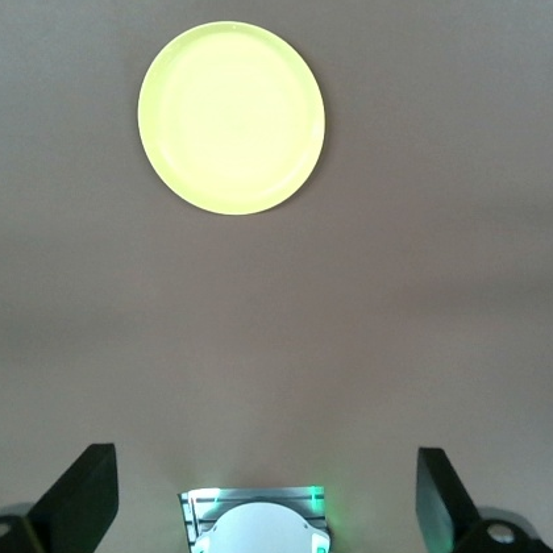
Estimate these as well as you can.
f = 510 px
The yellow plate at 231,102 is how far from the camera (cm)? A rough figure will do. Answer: about 51 cm
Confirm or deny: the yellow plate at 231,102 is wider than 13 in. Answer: no
